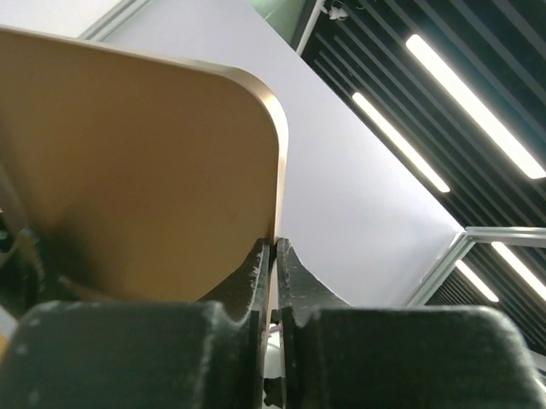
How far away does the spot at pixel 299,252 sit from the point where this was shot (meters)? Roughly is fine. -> 0.86
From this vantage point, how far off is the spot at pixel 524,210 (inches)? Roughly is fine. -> 102
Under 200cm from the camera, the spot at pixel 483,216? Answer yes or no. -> No.
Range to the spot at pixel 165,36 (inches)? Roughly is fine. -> 33
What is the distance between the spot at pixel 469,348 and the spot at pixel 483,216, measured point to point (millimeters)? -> 3521
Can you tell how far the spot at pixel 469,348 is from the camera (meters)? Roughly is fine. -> 0.03
